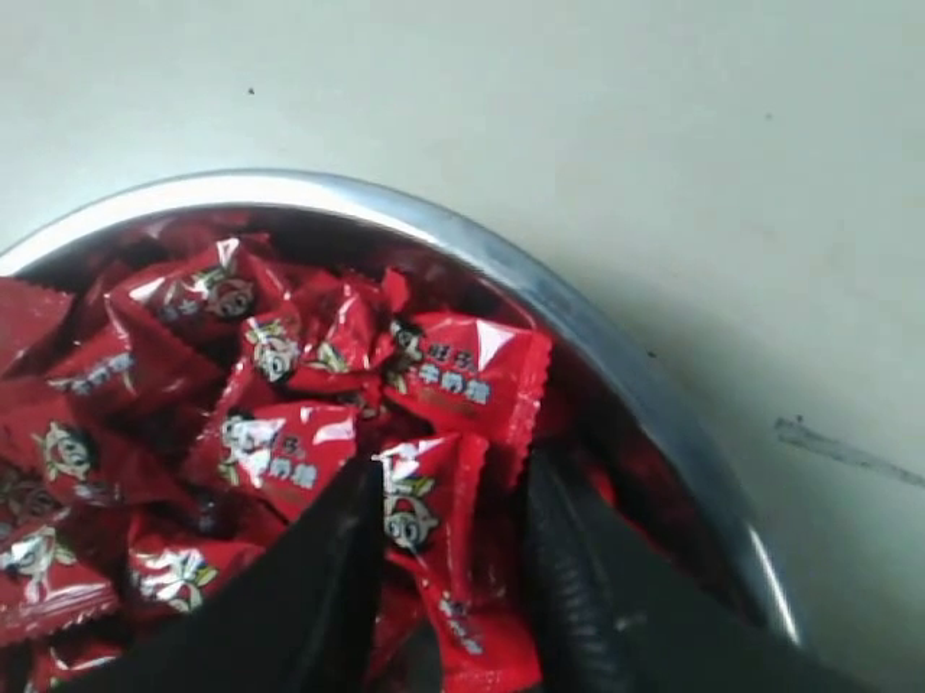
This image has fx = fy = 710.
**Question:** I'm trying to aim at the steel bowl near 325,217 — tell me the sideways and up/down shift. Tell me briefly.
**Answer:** Adjust 2.6 cm left and 4.1 cm up.

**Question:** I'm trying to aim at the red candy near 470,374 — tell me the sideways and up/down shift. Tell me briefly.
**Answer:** Move 0.3 cm right and 1.5 cm up.

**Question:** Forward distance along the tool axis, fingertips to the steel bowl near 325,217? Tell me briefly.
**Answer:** About 3.8 cm.

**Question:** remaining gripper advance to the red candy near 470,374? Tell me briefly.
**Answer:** The red candy near 470,374 is 2.0 cm ahead.

